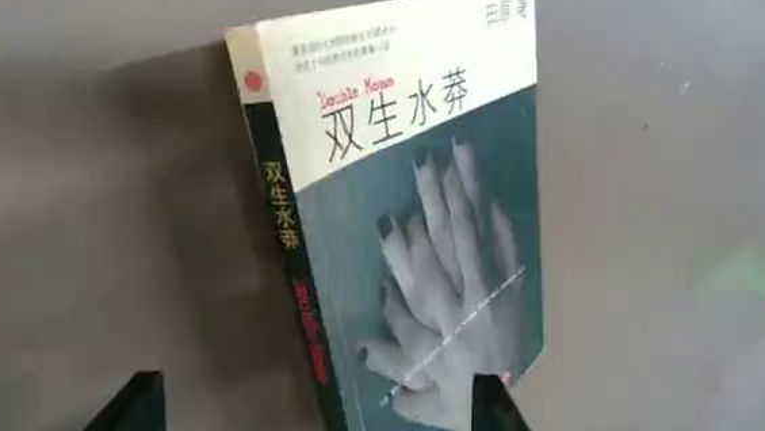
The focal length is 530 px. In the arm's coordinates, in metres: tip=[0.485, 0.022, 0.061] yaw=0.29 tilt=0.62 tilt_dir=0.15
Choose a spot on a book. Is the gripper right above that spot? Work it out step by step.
Book: pixel (414, 245)
Going straight down, the gripper lands at: (239, 314)
Offset right in the image ≈ 0.062 m
Offset up in the image ≈ 0.025 m
Image right, in the arm's axes = (cos(yaw), sin(yaw)) = (cos(0.29), sin(0.29)) = (0.958, 0.286)
Image up, in the arm's axes = (-sin(yaw), cos(yaw)) = (-0.286, 0.958)
Move = offset right × image right + offset up × image up = 0.062 × (0.958, 0.286) + 0.025 × (-0.286, 0.958) = (0.052, 0.042) m
Goal = tip + move = (0.485, 0.022) + (0.052, 0.042) = (0.537, 0.064) m
Length of the move = √(0.052² + 0.042²) = 0.067 m
Lined up (within 0.02 m)? 0.067 ≥ 0.02, so no
